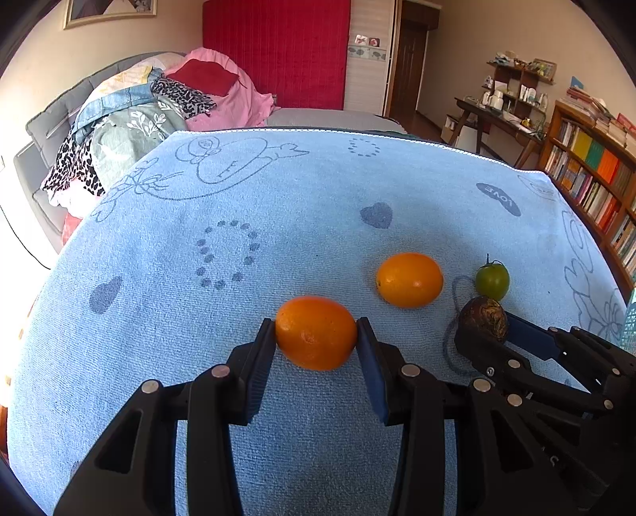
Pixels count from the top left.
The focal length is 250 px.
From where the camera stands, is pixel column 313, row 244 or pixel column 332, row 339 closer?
pixel column 332, row 339
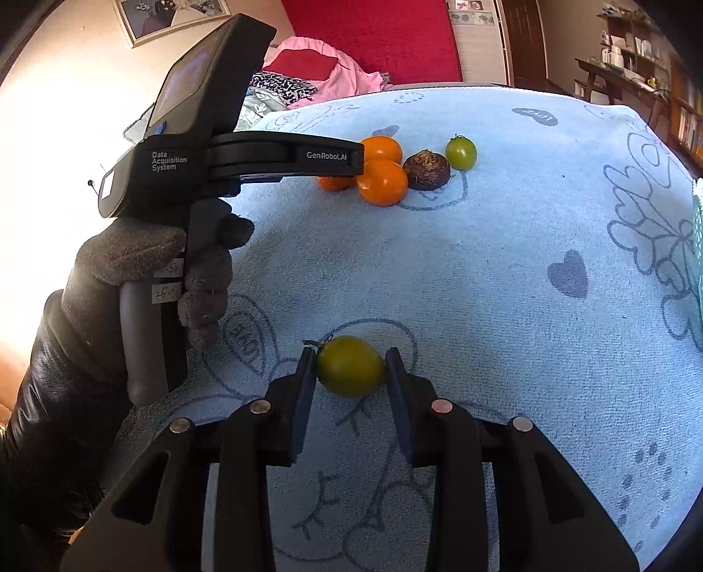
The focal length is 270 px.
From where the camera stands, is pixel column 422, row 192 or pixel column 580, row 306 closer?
pixel column 580, row 306
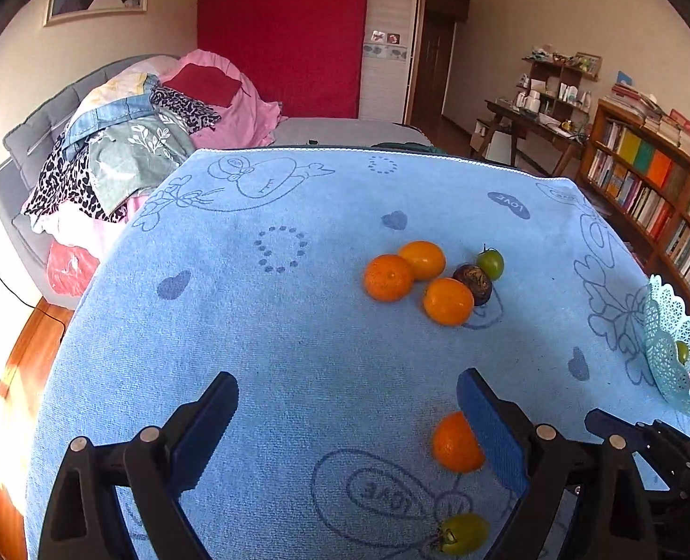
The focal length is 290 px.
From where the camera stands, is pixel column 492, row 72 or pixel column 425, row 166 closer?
pixel column 425, row 166
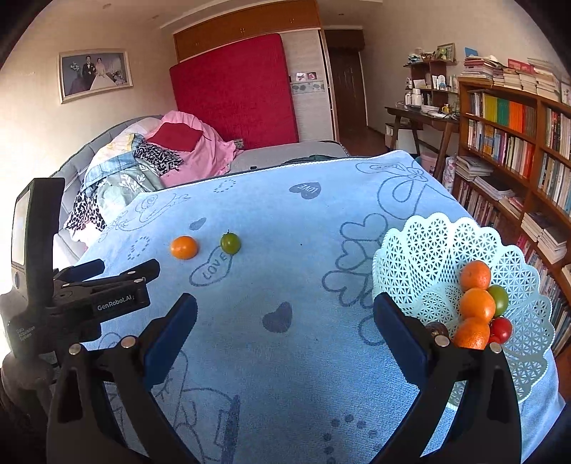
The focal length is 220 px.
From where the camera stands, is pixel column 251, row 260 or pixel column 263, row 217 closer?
pixel column 251, row 260
